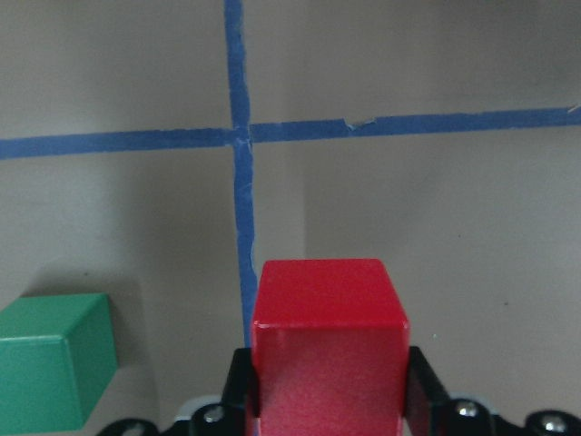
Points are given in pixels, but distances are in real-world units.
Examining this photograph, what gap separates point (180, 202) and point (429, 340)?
168 mm

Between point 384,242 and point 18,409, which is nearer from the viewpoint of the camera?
point 18,409

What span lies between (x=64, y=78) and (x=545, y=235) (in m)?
0.274

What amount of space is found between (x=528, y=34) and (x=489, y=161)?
67mm

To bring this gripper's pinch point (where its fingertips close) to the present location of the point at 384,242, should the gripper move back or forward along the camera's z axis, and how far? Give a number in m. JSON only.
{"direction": "forward", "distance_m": 0.078}

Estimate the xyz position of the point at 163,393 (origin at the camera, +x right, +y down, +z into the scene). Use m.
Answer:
(-0.077, 0.104, 0.251)

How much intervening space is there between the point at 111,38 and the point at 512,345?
0.285m

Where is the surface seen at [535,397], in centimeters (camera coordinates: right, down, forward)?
(15.7, 11.5, 27.1)

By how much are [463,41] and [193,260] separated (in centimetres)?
18.3

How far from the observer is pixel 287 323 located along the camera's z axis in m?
0.131

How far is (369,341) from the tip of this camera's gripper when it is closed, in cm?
3.7

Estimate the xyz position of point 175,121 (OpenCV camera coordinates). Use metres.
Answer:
(-0.060, -0.050, 0.215)

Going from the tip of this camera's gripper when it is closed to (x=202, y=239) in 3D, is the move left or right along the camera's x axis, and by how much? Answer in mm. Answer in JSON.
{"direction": "left", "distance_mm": 62}

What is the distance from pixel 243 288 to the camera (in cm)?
23.9

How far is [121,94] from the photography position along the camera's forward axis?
0.689ft

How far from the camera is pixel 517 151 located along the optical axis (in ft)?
0.761

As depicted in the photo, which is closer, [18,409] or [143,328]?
[18,409]

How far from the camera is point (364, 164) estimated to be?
8.95 inches

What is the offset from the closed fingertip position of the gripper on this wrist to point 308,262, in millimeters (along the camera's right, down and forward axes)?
(-6, -40, 12)

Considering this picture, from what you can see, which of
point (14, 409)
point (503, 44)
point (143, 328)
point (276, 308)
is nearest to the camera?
point (276, 308)

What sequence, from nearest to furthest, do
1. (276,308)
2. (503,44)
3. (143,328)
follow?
(276,308)
(503,44)
(143,328)

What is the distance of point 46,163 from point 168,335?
11.3 centimetres

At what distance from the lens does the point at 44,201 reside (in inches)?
8.65

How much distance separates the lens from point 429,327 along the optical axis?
25.3 cm

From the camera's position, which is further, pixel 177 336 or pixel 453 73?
pixel 177 336

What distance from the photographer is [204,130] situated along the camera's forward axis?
0.217 metres

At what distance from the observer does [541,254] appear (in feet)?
0.813
